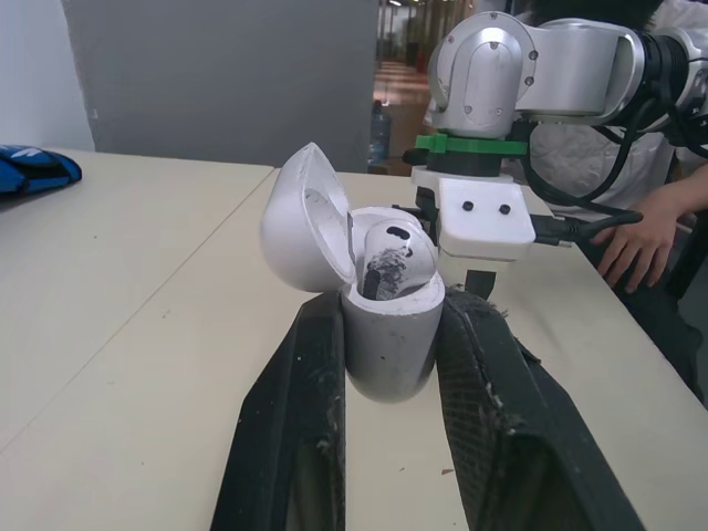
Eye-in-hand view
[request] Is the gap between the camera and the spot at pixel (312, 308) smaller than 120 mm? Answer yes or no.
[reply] yes
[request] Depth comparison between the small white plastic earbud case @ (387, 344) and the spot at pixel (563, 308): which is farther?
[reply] My answer is the spot at pixel (563, 308).
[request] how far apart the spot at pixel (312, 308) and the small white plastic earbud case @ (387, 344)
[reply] ~15 mm
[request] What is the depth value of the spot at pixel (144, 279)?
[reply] It's roughly 357 mm from the lens.
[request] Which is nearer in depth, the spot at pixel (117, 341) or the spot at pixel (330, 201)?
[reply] The spot at pixel (330, 201).
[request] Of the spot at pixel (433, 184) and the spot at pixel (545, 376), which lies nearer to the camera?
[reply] It's the spot at pixel (545, 376).
